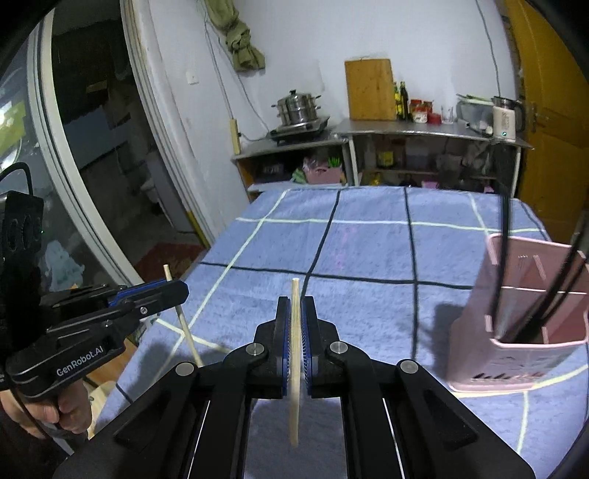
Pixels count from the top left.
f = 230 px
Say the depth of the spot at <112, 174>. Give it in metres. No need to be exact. Around 2.31 m.
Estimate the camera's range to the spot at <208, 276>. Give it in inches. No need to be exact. The spot at <208, 276> sits about 16 in away.
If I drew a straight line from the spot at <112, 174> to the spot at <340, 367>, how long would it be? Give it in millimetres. They're about 3542 mm apart.
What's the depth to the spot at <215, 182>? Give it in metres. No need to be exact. Depth: 1.26 m.
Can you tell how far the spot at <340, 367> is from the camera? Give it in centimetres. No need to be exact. The camera is 7 cm from the spot at <340, 367>.
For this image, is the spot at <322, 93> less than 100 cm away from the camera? no
